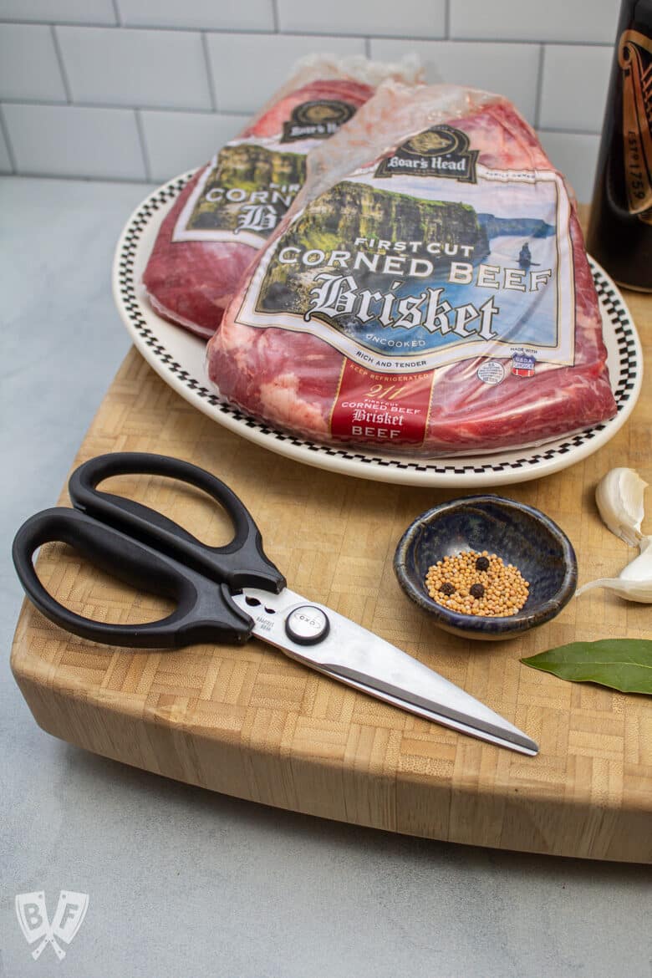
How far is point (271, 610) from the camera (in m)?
0.616
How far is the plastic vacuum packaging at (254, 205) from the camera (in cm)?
90.1
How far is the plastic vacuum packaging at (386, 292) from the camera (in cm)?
74.1
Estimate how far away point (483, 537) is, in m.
0.645
